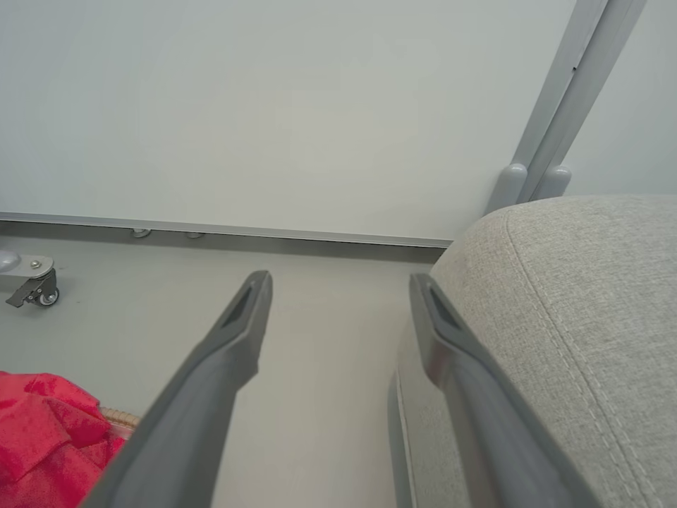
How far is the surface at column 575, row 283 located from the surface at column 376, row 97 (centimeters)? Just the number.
35.5

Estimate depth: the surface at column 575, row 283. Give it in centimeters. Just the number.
20.7

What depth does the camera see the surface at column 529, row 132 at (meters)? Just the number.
0.494

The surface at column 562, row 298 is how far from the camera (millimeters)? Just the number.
204

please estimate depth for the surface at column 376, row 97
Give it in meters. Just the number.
0.464

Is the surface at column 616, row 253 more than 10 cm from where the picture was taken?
yes

